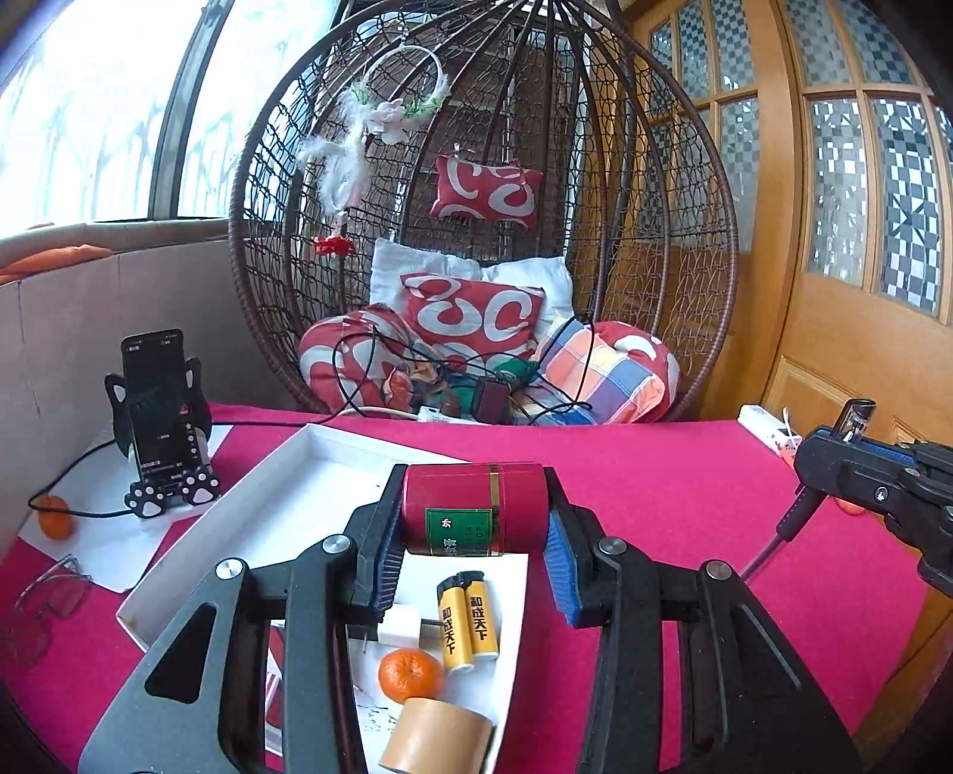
- Depth to the red tea tin at [475, 506], please. I need it in mm.
- Approximately 96mm
- Please tell me the depth of the white tray at [251, 524] as seen from the camera. I need it in mm.
- Approximately 278mm
- In this picture, how far from the camera is the wicker hanging chair at [732, 228]? I need it in mm.
- Approximately 573mm
- how long the red tea tin at [475, 506] in real life
I need it in mm.
- Approximately 42mm
- how far between the wicker hanging chair at [732, 228] and the red tea tin at [475, 506]
I need it in mm.
- Approximately 816mm
